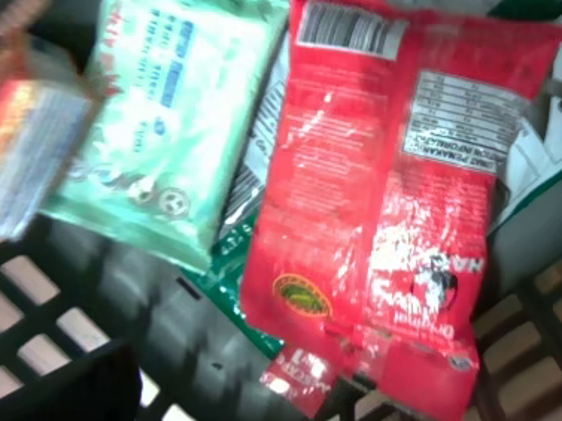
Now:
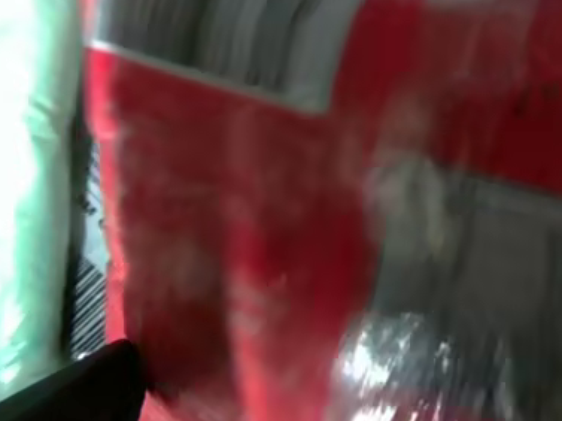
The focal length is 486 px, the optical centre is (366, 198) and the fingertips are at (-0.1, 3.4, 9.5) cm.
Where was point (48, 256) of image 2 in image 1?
[233, 155]
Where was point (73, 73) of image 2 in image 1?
[269, 63]
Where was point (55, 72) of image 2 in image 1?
[264, 60]
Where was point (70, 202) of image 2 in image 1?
[248, 128]
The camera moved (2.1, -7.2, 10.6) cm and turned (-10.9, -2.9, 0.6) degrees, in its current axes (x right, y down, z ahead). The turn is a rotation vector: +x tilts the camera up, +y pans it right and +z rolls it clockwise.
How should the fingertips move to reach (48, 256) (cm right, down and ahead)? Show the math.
In image 1: (233, 155)
Lens distortion: small
Without the rotation = (233, 155) rotated by (10.9, 2.9, -0.6) degrees = (254, 62)
Shift in x = 254 - 48 = 206 px
Pixels from centre = 254 - 366 = -112 px
Depth = (focal length * move right - pixels from centre * move ahead) / shift = (486 * 2.1 - (-112) * 10.6) / 206 = (1020.6 - (-1187.2)) / 206 = 2207.8 / 206 = 10.7 cm
Right of the camera = (x - centre x) * depth / focal length = (48 - 366) * 10.7 / 486 = -7.0 cm
Down from the camera = (y - centre y) * depth / focal length = (256 - 198) * 10.7 / 486 = 1.3 cm
Offset = (right, down, depth) - fingertips = (-7.0, 1.3, 10.7) - (-0.1, 3.4, 9.5) = (-6.9, -2.1, 1.2) cm
Would the fingertips close on that exact spot? no
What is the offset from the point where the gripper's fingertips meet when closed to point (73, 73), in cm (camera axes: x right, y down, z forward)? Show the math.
In image 1: (269, 63)
Lens distortion: small
Without the rotation = (269, 63) rotated by (10.9, 2.9, -0.6) degrees = (286, -41)
Shift in x = 286 - 73 = 213 px
Pixels from centre = 286 - 366 = -80 px
Depth = (focal length * move right - pixels from centre * move ahead) / shift = (486 * 2.1 - (-80) * 10.6) / 213 = (1020.6 - (-848)) / 213 = 1868.6 / 213 = 8.8 cm
Right of the camera = (x - centre x) * depth / focal length = (73 - 366) * 8.8 / 486 = -5.3 cm
Down from the camera = (y - centre y) * depth / focal length = (73 - 198) * 8.8 / 486 = -2.3 cm
Offset = (right, down, depth) - fingertips = (-5.3, -2.3, 8.8) - (-0.1, 3.4, 9.5) = (-5.2, -5.7, -0.7) cm
Would the fingertips close on that exact spot? no
